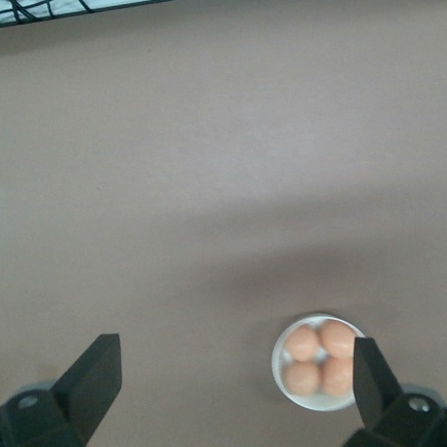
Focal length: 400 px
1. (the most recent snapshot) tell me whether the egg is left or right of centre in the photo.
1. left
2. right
2. right
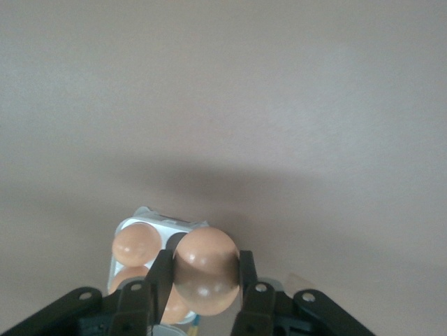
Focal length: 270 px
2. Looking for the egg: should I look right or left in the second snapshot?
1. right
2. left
2. left
